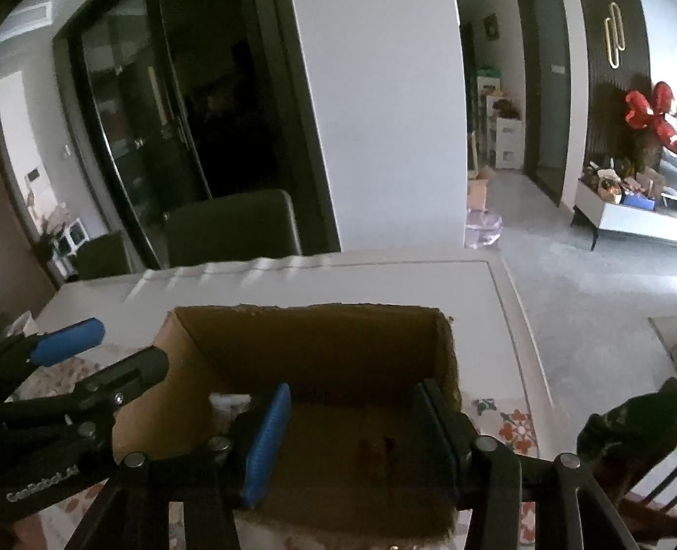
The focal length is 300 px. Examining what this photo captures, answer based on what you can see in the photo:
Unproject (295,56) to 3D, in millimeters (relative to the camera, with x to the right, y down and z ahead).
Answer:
(-172, -844, 923)

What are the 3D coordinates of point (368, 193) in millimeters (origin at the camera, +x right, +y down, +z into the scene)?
(124, -350, 1249)

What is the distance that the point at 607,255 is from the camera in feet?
4.736

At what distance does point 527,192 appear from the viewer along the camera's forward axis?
229.6 centimetres

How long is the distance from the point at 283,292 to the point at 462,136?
0.980m

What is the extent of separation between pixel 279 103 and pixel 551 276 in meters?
1.675

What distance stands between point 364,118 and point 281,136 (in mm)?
456

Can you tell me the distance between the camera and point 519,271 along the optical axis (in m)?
1.477

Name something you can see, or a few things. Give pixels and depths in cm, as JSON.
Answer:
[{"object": "box", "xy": [309, 349], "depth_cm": 23.9}, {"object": "red snack packet", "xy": [379, 451], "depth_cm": 24.1}]

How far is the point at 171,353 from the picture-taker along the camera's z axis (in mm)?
230

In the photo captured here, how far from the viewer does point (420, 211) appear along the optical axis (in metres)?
1.264

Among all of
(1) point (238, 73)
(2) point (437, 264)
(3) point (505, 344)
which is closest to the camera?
(3) point (505, 344)

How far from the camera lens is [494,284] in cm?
41.6

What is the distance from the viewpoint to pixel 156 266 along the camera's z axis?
1.828 metres

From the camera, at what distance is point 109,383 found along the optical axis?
0.088m

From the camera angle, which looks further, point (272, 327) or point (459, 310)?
point (459, 310)

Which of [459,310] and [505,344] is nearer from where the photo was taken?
[505,344]

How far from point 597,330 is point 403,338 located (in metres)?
1.507
